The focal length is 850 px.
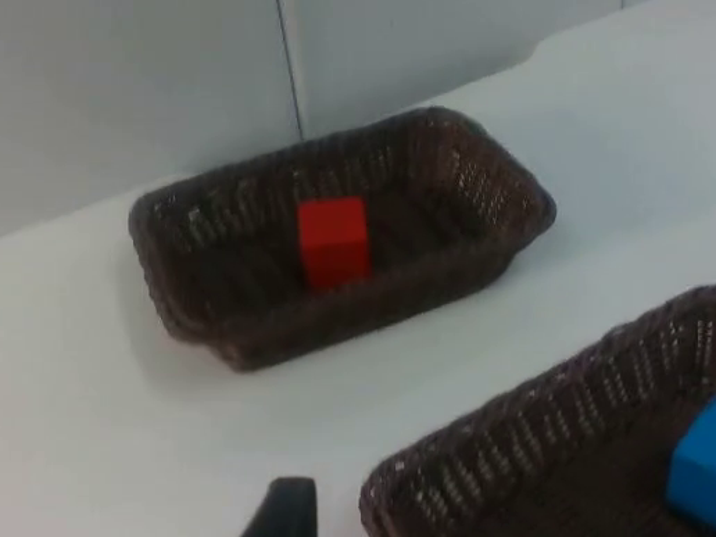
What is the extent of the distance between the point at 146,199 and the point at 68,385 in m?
0.15

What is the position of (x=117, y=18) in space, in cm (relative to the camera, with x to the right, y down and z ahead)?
(-19.9, -20.6, 71.2)

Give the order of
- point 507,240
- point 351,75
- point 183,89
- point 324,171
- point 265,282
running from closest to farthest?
point 507,240 < point 265,282 < point 324,171 < point 183,89 < point 351,75

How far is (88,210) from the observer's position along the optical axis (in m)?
0.79

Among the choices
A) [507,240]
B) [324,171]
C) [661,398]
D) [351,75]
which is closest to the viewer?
[661,398]

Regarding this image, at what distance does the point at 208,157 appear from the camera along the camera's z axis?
0.83 m

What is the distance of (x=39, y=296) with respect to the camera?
0.70 meters

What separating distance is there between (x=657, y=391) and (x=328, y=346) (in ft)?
0.74

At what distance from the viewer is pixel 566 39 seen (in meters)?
0.94

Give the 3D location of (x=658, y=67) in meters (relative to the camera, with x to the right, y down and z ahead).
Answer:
(0.302, -0.202, 0.881)

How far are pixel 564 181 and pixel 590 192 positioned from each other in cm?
2.7

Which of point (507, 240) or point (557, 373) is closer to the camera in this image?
point (557, 373)

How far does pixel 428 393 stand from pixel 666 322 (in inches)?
6.30

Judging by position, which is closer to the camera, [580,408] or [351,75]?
[580,408]

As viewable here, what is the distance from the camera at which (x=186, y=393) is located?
0.60 m

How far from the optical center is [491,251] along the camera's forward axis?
0.60 metres

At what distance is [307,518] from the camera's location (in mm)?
120

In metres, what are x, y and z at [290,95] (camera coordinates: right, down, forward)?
(-0.065, -0.168, 0.834)

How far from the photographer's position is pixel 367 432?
0.56 metres

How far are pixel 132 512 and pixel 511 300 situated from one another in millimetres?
311

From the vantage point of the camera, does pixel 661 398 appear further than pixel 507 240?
No

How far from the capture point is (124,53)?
2.400 feet

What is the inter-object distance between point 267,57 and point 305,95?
6.0cm
